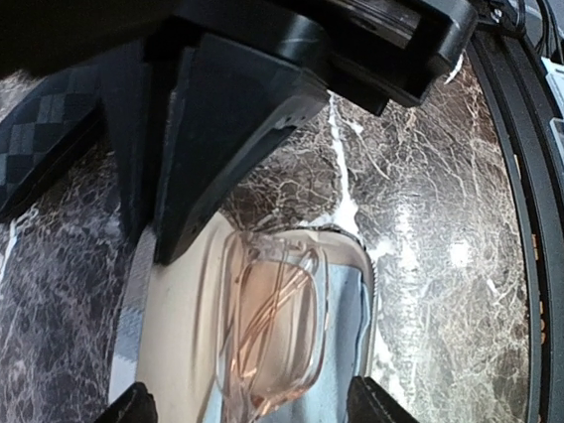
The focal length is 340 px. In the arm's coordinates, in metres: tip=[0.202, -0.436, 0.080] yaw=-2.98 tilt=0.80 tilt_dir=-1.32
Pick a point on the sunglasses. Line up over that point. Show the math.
Sunglasses: at (268, 326)
Going straight down, the gripper lands at: (263, 384)
Error right in the picture ~ 0.002 m
Error up in the picture ~ 0.025 m
Picture right, in the arm's axes = (cos(yaw), sin(yaw)) = (cos(-2.98), sin(-2.98)) = (-0.987, -0.161)
Picture up, in the arm's axes = (-sin(yaw), cos(yaw)) = (0.161, -0.987)
Move = error right * picture right + error up * picture up = 0.002 * (-0.987, -0.161) + 0.025 * (0.161, -0.987) = (0.002, -0.025) m
Target = tip + move = (0.202, -0.436) + (0.002, -0.025) = (0.204, -0.461) m
Distance to move = sqrt(0.002**2 + (-0.025)**2) = 0.025 m
Lined up to begin with (within 0.02 m)? 0.025 >= 0.02, so no
